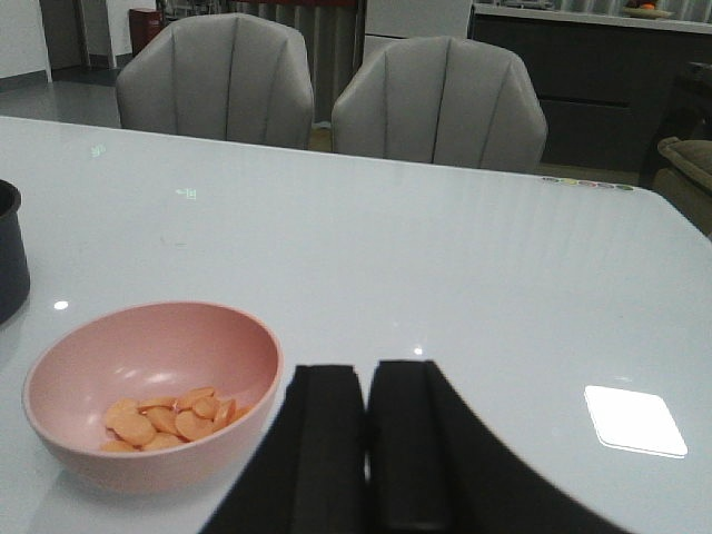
Question: So how far away from us is point (372,393) in this picture?
Answer: 10.6 cm

Question: How far is point (340,106) from me, looking through this camera?
Answer: 120.6 cm

Question: Give me the range from the camera to the ham at (167,417).
Answer: 33.6 cm

Question: Compare point (579,401) with point (76,181): which one is closer to the camera?
Answer: point (579,401)

Question: Compute the depth of the pink bowl at (223,345) in camera coordinates.
Answer: 38.0 cm

Question: Point (139,87) or point (81,355): which one is nearer the camera?
Answer: point (81,355)

Question: what is distance of point (435,397) to the camera
Answer: 9.9 cm

